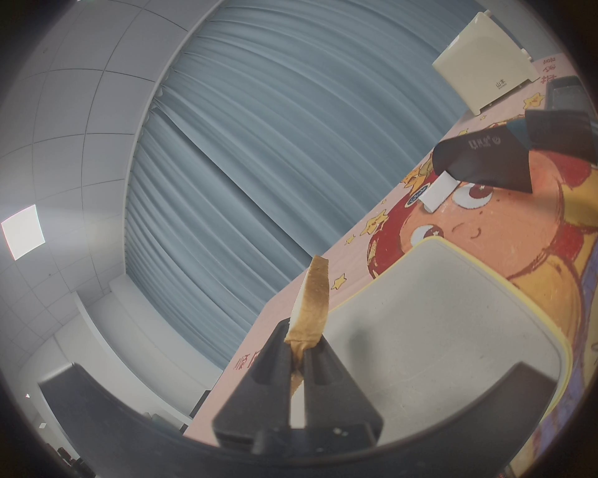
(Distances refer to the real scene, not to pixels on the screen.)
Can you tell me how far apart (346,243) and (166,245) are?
1898 millimetres

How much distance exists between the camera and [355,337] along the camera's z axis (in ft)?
0.466

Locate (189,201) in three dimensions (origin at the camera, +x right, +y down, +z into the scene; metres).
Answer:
(-0.920, -0.313, 1.185)

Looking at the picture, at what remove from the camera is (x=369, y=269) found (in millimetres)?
227

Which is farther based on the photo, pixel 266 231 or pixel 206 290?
pixel 206 290

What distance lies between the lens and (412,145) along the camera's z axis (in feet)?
2.307

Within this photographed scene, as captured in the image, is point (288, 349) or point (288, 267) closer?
point (288, 349)

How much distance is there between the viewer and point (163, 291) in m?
1.859

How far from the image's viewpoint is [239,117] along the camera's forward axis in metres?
0.883

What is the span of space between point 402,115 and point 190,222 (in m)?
1.720

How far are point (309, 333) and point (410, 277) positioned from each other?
0.131m

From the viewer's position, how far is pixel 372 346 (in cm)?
11.7

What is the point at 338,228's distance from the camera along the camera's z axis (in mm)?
955

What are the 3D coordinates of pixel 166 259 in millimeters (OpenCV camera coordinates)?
(-1553, 240, 1559)

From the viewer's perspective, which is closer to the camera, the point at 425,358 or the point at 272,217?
the point at 425,358

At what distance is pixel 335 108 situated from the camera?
73.5 cm

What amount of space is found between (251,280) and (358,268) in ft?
3.973

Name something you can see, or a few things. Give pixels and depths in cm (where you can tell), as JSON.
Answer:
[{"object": "grey cutting board", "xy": [435, 311], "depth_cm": 9.1}, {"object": "bread slice", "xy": [316, 292]}]
